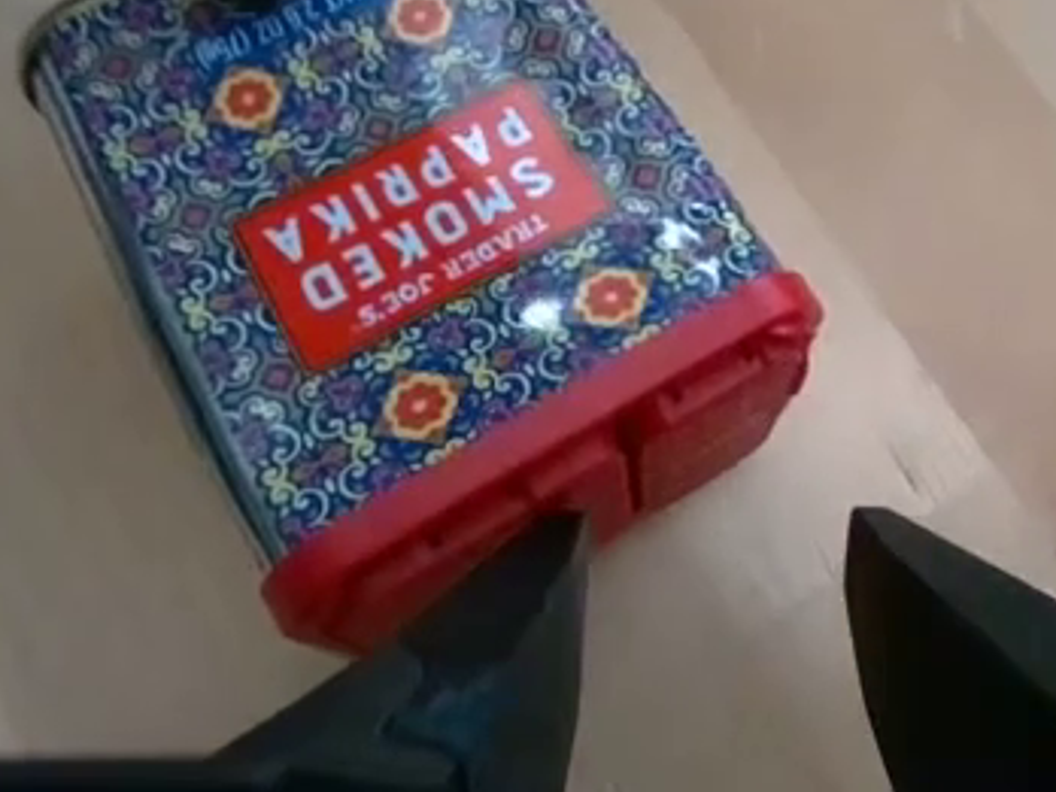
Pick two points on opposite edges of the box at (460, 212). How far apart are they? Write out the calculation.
True size ≈ 6.6 cm
Endpoints: (161, 352), (673, 114)
Size in the image = √((673 - 161)² + (352 - 114)²) = 565 px
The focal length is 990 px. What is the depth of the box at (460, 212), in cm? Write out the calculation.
Depth = focal length × true size / size in the image = 990 × 6.6 / 565 = 11.6 cm
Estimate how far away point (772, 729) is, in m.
0.14
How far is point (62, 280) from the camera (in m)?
0.17
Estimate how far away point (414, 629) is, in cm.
7.4
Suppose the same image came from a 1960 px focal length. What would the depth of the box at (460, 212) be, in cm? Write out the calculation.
Depth = focal length × true size / size in the image = 1960 × 6.6 / 565 = 22.9 cm
